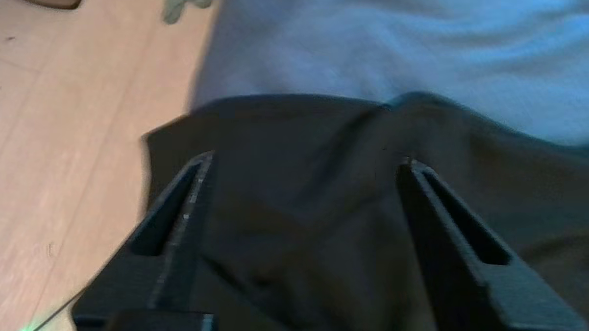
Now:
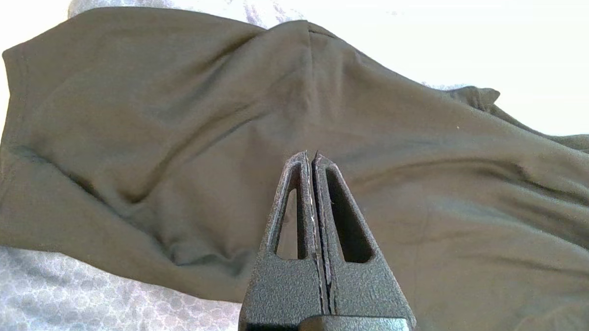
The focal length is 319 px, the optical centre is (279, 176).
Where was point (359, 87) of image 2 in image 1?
[482, 155]
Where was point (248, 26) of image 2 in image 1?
[363, 100]
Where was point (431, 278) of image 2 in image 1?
out of view
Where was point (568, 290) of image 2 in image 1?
out of view
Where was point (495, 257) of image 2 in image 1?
out of view
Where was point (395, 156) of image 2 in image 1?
[526, 229]
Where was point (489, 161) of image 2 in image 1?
out of view
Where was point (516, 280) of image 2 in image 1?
out of view
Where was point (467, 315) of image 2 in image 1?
out of view
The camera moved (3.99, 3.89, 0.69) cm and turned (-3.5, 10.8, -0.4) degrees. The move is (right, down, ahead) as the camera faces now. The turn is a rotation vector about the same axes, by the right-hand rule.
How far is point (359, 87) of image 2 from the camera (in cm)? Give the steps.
Same point in image 1: (482, 155)
Lens distortion: small
Without the rotation = (482, 155) rotated by (3.5, -10.8, 0.4) degrees = (407, 139)
Disparity in y = 139 - 87 = 52 px
Pixels from centre = 139 - 176 = -37 px
Depth = (focal length × move down - pixels from centre × move ahead) / disparity = (319 × 3.89 - (-37) × 0.69) / 52 = (1240.91 - (-25.53)) / 52 = 1266.44 / 52 = 24.4 cm
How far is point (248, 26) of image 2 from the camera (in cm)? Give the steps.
Same point in image 1: (363, 100)
Lens distortion: small
Without the rotation = (363, 100) rotated by (3.5, -10.8, 0.4) degrees = (302, 82)
Disparity in y = 82 - 26 = 56 px
Pixels from centre = 82 - 176 = -94 px
Depth = (focal length × move down - pixels from centre × move ahead) / disparity = (319 × 3.89 - (-94) × 0.69) / 56 = (1240.91 - (-64.86)) / 56 = 1305.77 / 56 = 23.3 cm
